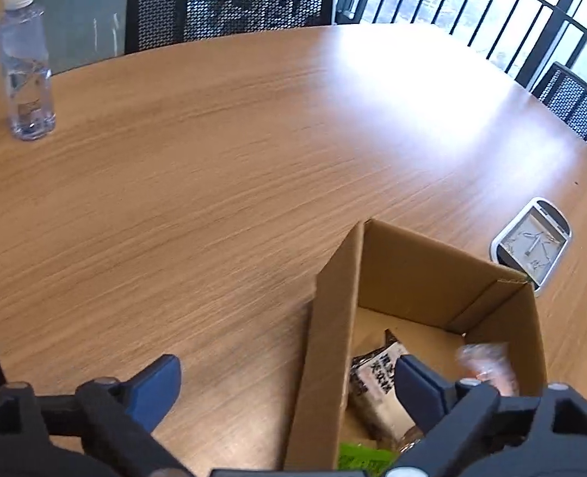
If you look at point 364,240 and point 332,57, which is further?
point 332,57

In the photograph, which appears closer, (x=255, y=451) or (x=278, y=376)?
(x=255, y=451)

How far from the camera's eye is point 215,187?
397 mm

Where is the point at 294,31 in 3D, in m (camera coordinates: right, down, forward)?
(0.003, -0.396, 0.705)

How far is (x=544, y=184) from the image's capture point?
59.1 cm

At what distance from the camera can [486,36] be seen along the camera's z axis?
1.580m

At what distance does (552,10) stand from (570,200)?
136.2cm

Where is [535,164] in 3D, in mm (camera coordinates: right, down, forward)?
(429, -138, 623)

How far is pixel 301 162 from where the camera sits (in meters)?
0.454

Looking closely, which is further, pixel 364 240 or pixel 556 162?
pixel 556 162

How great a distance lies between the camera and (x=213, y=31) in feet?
2.438

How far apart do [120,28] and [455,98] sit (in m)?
1.683

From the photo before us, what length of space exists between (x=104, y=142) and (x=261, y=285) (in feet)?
0.801

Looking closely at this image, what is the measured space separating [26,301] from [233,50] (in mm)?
495

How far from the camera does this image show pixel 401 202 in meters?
0.453

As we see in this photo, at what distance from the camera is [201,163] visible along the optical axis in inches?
16.34

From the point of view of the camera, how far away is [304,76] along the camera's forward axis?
590 millimetres
